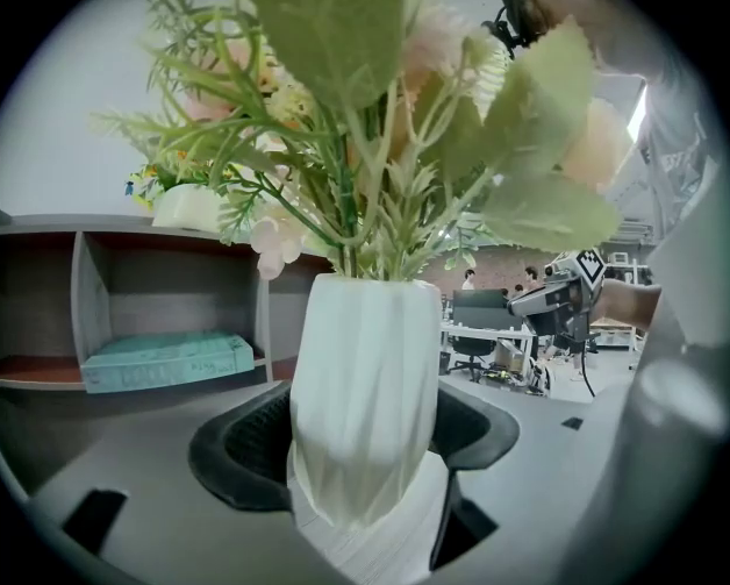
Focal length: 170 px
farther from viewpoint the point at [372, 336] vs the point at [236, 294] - the point at [236, 294]
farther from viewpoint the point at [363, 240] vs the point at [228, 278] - the point at [228, 278]
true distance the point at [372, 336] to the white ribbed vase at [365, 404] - 3 centimeters
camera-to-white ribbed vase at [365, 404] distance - 7 centimeters
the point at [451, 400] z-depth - 8 centimeters
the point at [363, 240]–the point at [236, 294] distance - 37 centimeters
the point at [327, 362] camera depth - 8 centimeters
